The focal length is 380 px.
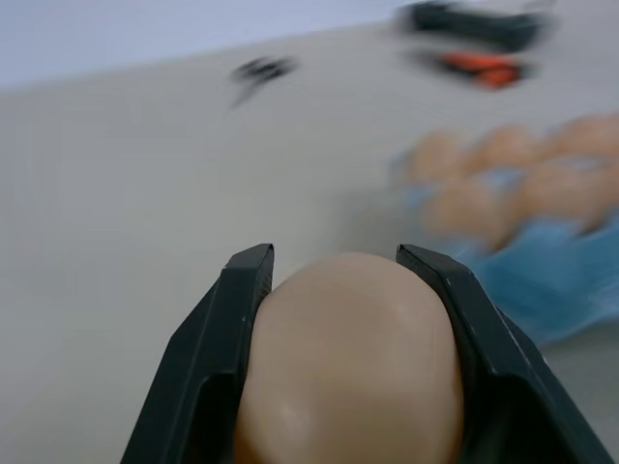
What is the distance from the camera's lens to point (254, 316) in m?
0.070

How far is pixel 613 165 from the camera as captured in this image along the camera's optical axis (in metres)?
0.164

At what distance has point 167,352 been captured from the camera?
0.061m

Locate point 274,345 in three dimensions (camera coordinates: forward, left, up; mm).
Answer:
(64, 6, -19)

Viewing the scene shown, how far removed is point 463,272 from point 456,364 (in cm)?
2.1

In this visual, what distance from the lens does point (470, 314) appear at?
0.065 m

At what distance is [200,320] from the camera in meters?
0.067

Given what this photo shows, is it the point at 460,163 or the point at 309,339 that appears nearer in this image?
the point at 309,339

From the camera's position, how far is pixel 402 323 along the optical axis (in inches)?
2.51

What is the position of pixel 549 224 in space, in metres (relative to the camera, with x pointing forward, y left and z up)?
(0.152, -0.097, 0.004)

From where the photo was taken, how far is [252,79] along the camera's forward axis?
1.575 feet

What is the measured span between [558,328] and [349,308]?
11.4 centimetres

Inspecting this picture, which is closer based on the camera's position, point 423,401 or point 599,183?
point 423,401

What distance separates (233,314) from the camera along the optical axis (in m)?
0.066

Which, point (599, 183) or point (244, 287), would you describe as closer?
point (244, 287)

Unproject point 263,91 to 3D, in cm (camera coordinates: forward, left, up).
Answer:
(44.7, 5.4, 16.8)

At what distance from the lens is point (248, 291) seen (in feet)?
0.232

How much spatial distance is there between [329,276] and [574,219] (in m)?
0.136

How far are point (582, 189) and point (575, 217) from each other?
0.040 ft

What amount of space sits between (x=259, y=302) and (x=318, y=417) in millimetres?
25

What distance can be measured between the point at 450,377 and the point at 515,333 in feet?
0.046
